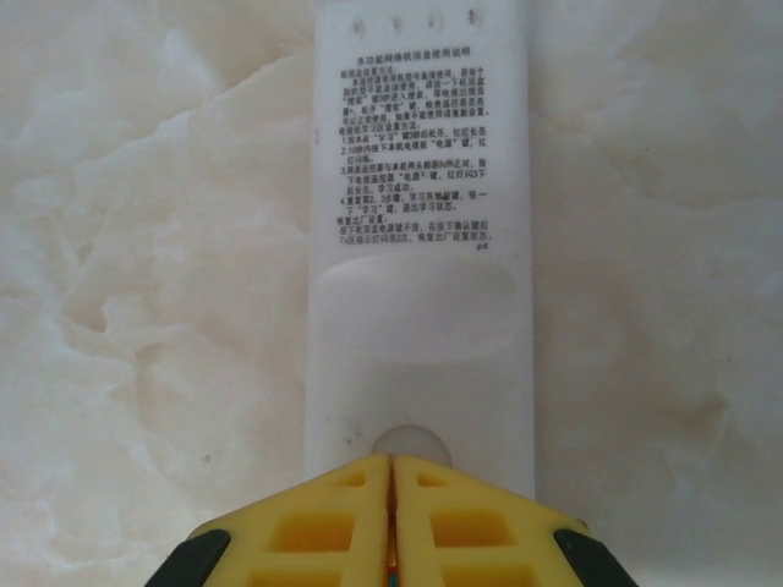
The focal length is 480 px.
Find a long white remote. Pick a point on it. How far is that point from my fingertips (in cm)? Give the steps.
Where the fingertips would meet: pixel (394, 480), depth ≈ 9.3 cm
Long white remote: pixel (422, 243), depth ≈ 10.8 cm
Forward = object depth - fingertip depth = 10.8 - 9.3 = 1.5 cm
Right of the fingertips ≈ 0.6 cm
Down from the fingertips ≈ -4.8 cm
Total distance = sqrt(forward^2 + right^2 + down^2) = sqrt(1.5^2 + 0.6^2 + (-4.8)^2) = 5.1 cm
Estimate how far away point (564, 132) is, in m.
0.12
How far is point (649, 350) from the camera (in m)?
0.11
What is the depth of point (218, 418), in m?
0.12
